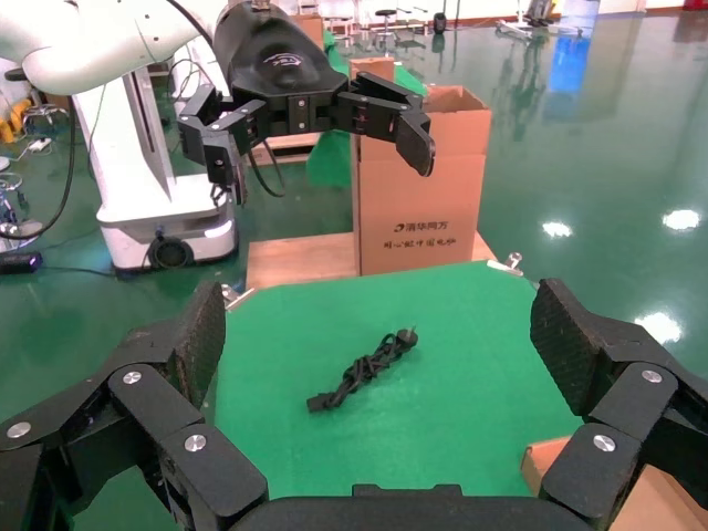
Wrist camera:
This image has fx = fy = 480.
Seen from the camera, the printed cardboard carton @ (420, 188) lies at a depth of 149.6 cm.
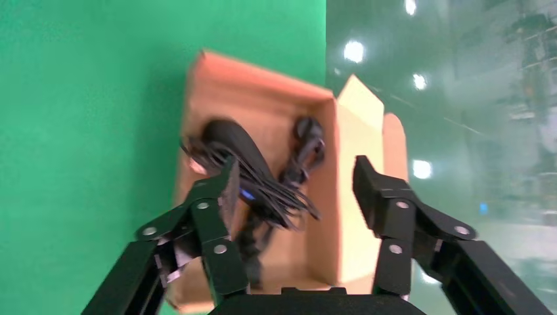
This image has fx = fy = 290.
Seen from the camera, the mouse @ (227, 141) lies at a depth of 28.9 cm.
